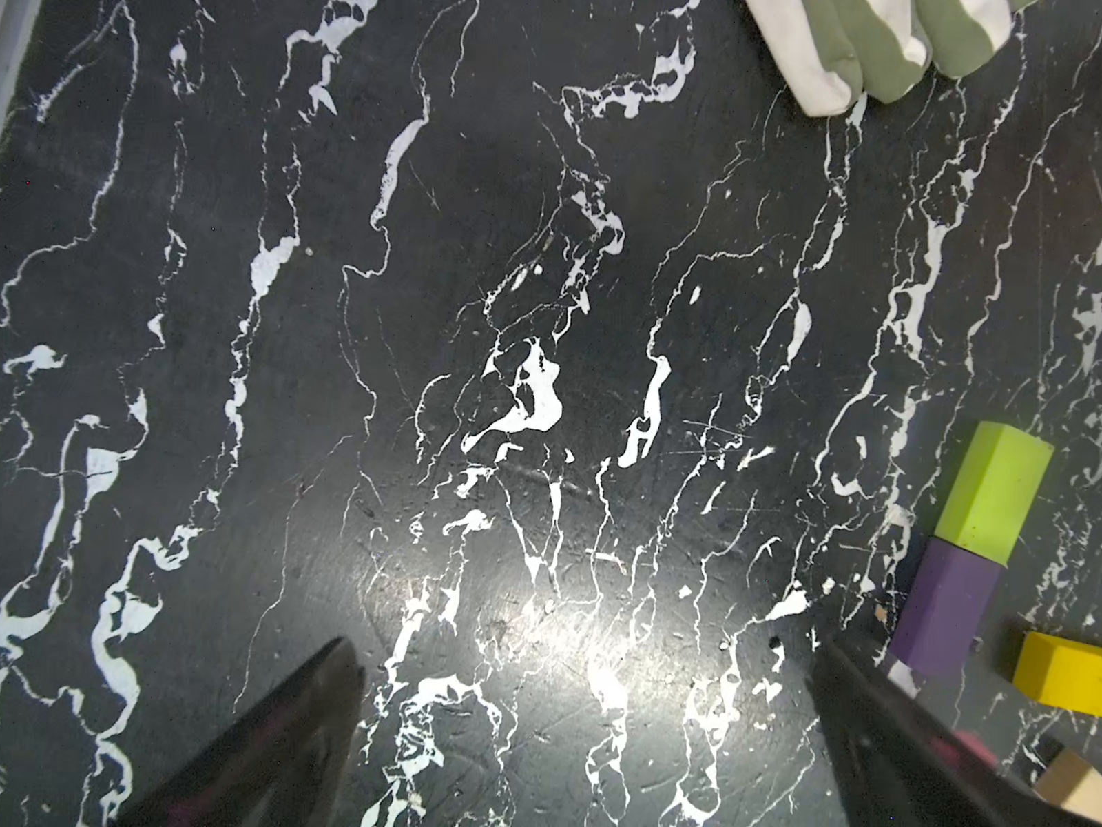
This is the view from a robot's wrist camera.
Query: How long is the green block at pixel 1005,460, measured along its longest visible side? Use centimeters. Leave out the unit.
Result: 6.0
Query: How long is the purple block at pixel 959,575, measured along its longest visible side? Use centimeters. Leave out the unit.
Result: 6.0
